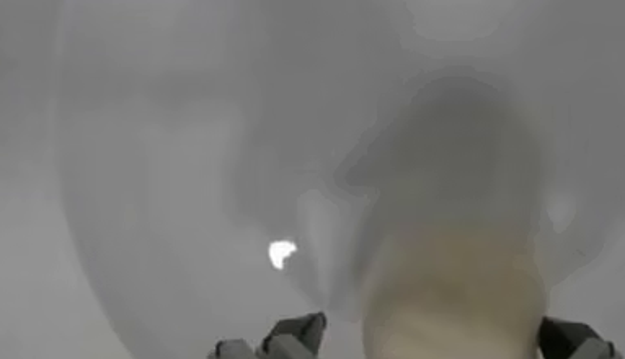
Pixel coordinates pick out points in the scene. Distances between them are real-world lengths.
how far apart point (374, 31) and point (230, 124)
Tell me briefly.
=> ~7 cm
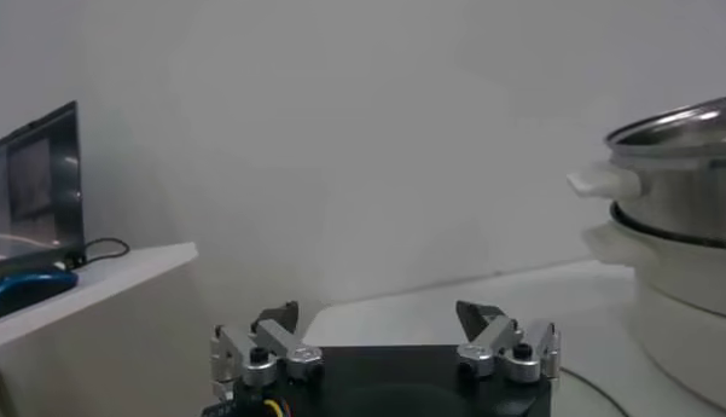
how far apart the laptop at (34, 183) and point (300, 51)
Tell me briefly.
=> ~54 cm
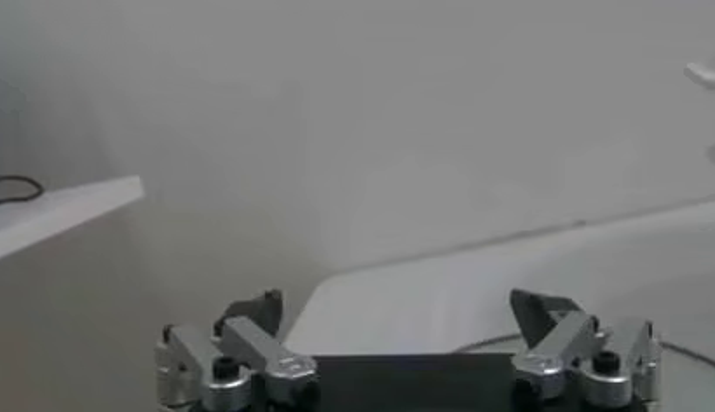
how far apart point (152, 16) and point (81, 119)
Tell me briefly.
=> ~18 cm
